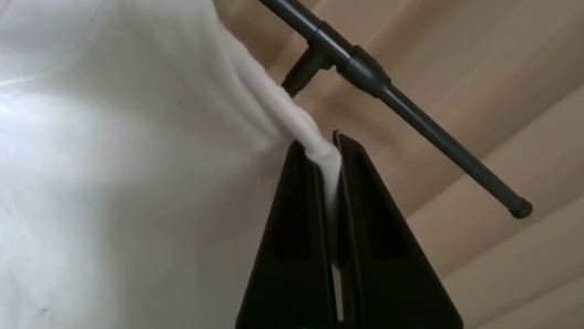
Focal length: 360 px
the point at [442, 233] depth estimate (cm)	70
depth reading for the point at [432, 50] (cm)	51
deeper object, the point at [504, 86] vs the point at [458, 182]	point at [458, 182]
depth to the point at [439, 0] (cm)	47
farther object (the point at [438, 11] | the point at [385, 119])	point at [385, 119]
